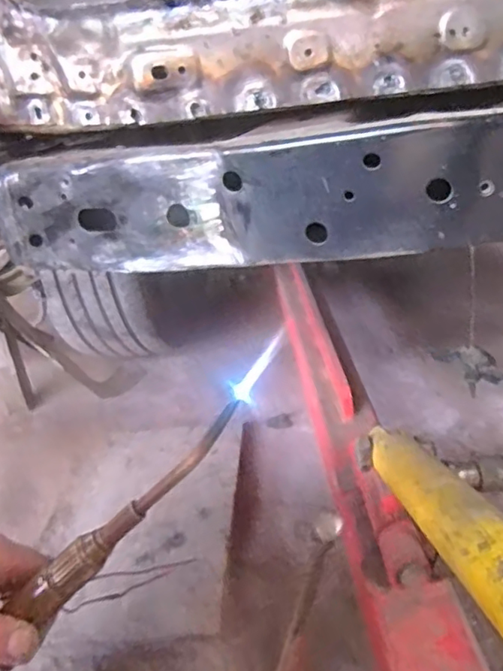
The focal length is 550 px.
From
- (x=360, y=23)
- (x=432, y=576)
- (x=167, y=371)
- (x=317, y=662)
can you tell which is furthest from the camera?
(x=167, y=371)

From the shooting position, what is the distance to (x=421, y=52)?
39.5 cm

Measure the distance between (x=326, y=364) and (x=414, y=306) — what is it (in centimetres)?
49.4

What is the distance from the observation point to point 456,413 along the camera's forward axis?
3.714 feet

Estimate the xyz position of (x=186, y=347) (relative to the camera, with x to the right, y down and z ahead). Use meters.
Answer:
(-0.160, 0.013, 1.469)

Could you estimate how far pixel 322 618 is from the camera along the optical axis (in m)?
0.857

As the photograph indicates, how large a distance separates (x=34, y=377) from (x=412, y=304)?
983 millimetres

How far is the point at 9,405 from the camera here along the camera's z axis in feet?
4.507

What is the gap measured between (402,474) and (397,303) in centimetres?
96.1

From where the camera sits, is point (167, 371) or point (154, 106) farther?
point (167, 371)

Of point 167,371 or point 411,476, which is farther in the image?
point 167,371

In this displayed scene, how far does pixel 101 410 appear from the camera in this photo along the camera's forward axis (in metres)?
1.326

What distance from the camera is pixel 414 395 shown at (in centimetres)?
124.4

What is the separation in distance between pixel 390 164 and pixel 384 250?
72mm

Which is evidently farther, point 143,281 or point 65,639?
point 143,281

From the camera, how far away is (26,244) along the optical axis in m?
0.558

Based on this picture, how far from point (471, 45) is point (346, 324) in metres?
1.127

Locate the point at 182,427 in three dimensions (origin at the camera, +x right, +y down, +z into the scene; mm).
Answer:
(-136, 173, 1203)

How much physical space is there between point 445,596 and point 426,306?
85.1cm

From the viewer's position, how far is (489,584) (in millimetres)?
353

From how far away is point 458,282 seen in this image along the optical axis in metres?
1.358

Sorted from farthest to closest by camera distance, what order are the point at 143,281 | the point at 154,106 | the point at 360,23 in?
the point at 143,281, the point at 154,106, the point at 360,23

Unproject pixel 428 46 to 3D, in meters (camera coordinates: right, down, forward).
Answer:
(0.142, -0.231, 0.392)
